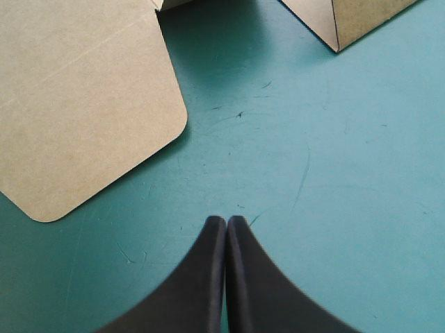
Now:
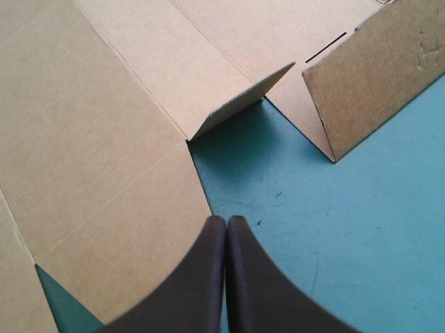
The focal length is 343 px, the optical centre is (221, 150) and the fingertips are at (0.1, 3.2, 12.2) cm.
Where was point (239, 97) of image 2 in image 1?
out of view
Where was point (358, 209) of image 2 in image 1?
[362, 105]
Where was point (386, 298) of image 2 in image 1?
[390, 202]
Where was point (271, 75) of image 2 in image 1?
out of view
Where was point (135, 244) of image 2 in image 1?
[80, 126]
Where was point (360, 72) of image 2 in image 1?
out of view
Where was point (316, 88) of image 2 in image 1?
out of view
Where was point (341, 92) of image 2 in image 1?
out of view
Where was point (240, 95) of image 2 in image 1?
out of view
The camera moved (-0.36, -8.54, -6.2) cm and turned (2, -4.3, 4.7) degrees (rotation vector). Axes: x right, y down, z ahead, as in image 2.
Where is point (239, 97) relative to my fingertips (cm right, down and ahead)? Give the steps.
In image 1: out of view, so can't triangulate
Depth by eye ≈ 28.8 cm
Right of the camera = (x - centre x) × depth / focal length = (239 - 221) × 28.8 / 343 = 1.5 cm
Down from the camera = (y - centre y) × depth / focal length = (97 - 150) × 28.8 / 343 = -4.5 cm
Offset = (right, down, depth) - fingertips = (1.5, -4.5, 28.8) - (0.1, 3.2, 12.2) = (1.4, -7.7, 16.6) cm
Between the fingers? no
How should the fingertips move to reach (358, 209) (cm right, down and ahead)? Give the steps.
In image 1: (362, 105)
Lens distortion: small
With the camera's turn undone = (362, 105) rotated by (-2, 4.3, -4.7) degrees = (388, 103)
Shift in y = 103 - 209 = -106 px
Pixels from centre = 103 - 150 = -47 px
Depth = (focal length × move down - pixels from centre × move ahead) / shift = (343 × (-8.54) - (-47) × (-6.2)) / (-106) = (-2929.22 - 291.4) / (-106) = -3220.62 / (-106) = 30.4 cm
Right of the camera ≈ 12.0 cm
Down from the camera ≈ 5.3 cm
Offset = (right, down, depth) - fingertips = (12.0, 5.3, 30.4) - (0.1, 3.2, 12.2) = (11.9, 2.1, 18.2) cm
Between the fingers? no
